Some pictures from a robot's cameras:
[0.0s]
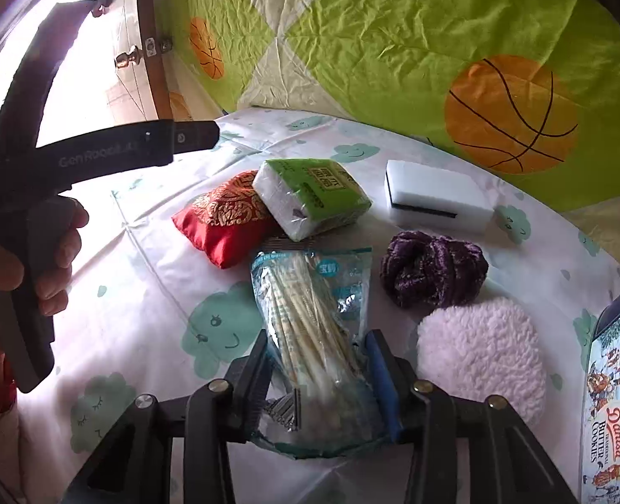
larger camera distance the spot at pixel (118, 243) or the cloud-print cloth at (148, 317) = The spot at pixel (118, 243)
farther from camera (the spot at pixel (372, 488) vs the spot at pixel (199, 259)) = The spot at pixel (199, 259)
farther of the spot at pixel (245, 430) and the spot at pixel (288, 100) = The spot at pixel (288, 100)
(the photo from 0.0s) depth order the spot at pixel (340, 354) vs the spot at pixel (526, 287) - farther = The spot at pixel (526, 287)
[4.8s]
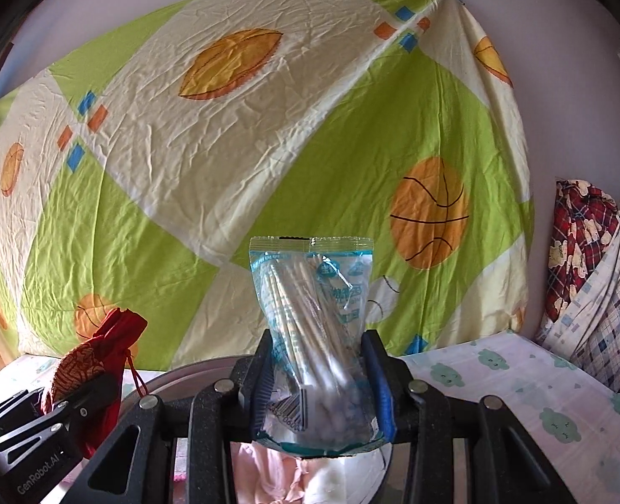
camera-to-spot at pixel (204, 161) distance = 30 centimetres
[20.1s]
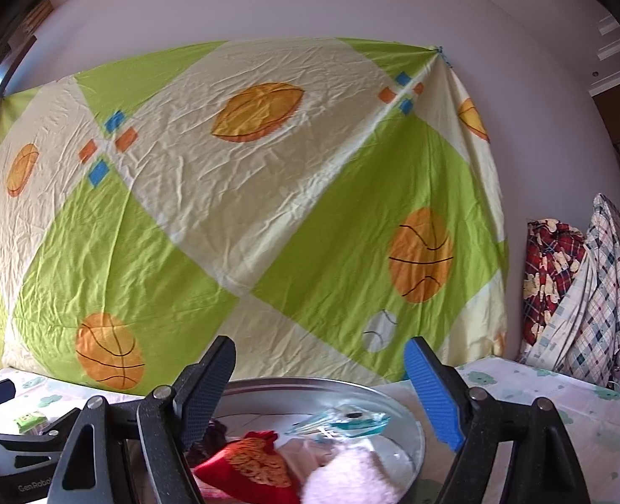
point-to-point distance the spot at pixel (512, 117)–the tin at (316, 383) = 88 centimetres
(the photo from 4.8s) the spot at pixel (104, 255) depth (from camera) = 30 centimetres
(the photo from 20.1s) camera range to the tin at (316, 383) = 30 centimetres
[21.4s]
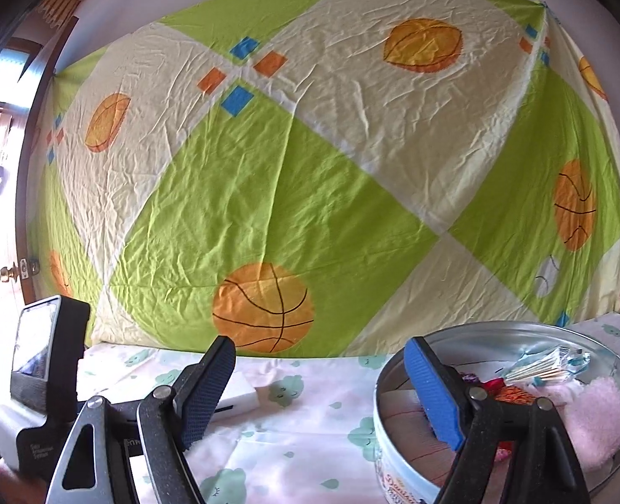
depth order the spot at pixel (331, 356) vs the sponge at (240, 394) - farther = The spot at pixel (331, 356)
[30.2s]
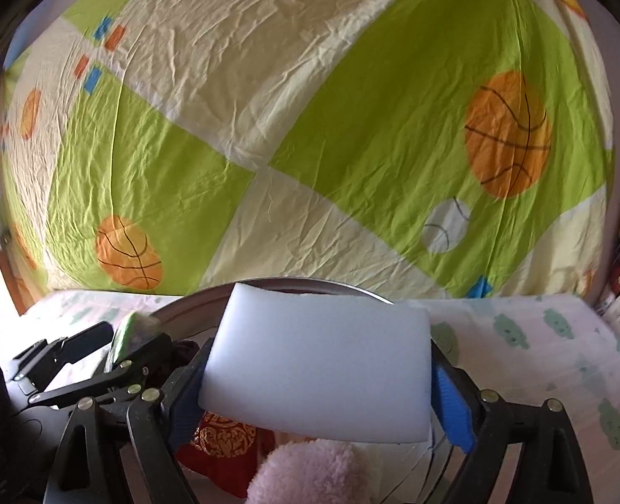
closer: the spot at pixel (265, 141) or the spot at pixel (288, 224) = The spot at pixel (265, 141)
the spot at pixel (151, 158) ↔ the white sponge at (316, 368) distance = 31 centimetres
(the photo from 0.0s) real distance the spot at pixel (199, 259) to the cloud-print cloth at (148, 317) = 6 centimetres
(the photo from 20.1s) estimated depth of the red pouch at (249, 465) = 14 centimetres
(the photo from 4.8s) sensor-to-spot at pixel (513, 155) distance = 32 centimetres
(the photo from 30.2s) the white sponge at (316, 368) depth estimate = 9 centimetres
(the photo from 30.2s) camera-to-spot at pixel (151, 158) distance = 26 centimetres
